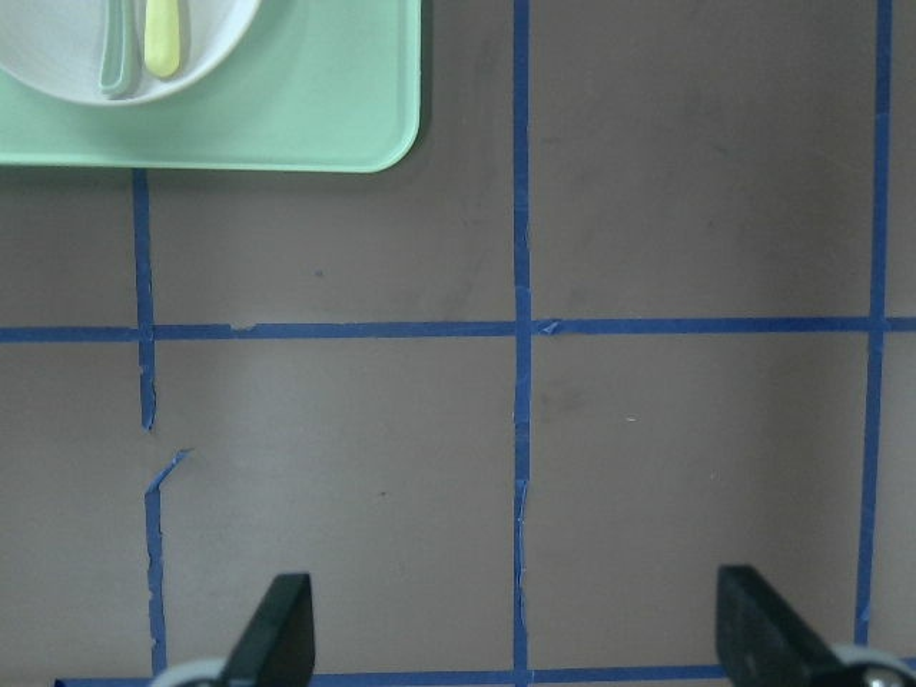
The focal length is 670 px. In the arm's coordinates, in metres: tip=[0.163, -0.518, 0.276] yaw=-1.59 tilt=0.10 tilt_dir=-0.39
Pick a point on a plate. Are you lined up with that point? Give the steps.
Plate: at (52, 39)
Spot straight below the gripper: (468, 429)
Gap right in the image: about -0.252 m
Gap up in the image: about 0.252 m
Image right, in the arm's axes = (cos(yaw), sin(yaw)) = (cos(-1.59), sin(-1.59)) = (-0.019, -1.000)
Image up, in the arm's axes = (-sin(yaw), cos(yaw)) = (1.000, -0.019)
Move = gap right * image right + gap up * image up = -0.252 * (-0.019, -1.000) + 0.252 * (1.000, -0.019) = (0.257, 0.247) m
Target = tip + move = (0.163, -0.518) + (0.257, 0.247) = (0.420, -0.271) m
Distance to move = sqrt(0.257^2 + 0.247^2) = 0.356 m
Lined up (within 0.02 m)? 0.356 >= 0.02, so no
